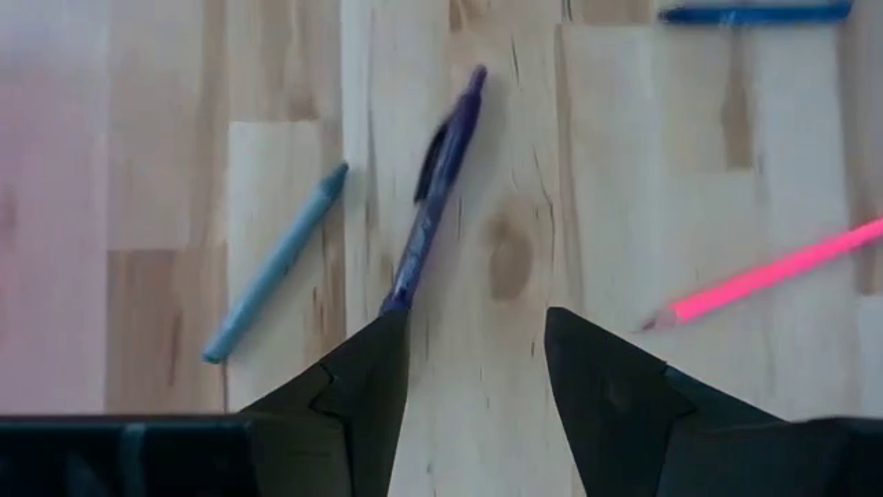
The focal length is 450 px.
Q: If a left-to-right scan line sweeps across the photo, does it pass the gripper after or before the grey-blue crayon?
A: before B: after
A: B
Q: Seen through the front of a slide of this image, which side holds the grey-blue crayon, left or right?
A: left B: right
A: A
